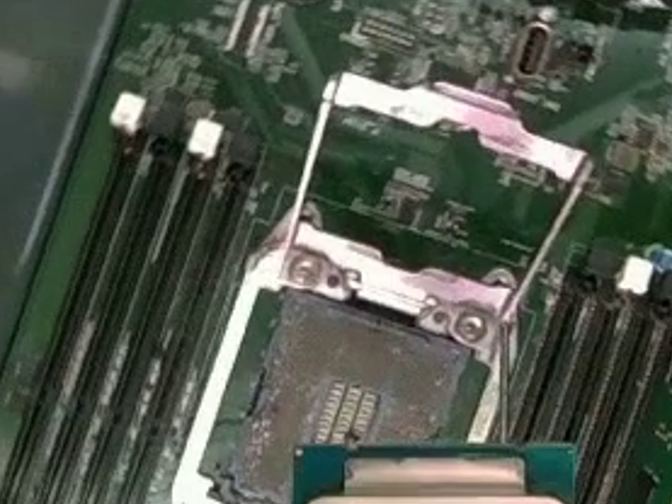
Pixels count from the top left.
Tell me how far into the scene pixel (49, 168) sits, measured from the camera. I need it in inches. Roughly is fine. Leave out the unit.
Answer: 10
Tell me how far into the scene the open socket at (360, 362) sits, measured from the camera. I need it in inches. Roughly is fine. Leave out the unit.
Answer: 10
Tell me how far into the scene pixel (462, 398) sits, measured from the camera. I need it in inches. Roughly is fine. Leave out the unit.
Answer: 10
Tell me how far into the scene pixel (323, 100) sits, measured from the camera. I need it in inches. Roughly is fine. Leave out the unit.
Answer: 10
Tell me how far into the scene pixel (566, 272) sits, measured from the camera. I need it in inches. Roughly is fine. Leave out the unit.
Answer: 10
Tell me how far into the scene pixel (95, 134) sits, measured from the camera. I need it in inches. Roughly is fine. Leave out the unit.
Answer: 10
How far from the camera would you say pixel (471, 391) is (inches)? Roughly is fine. Leave out the unit.
Answer: 10
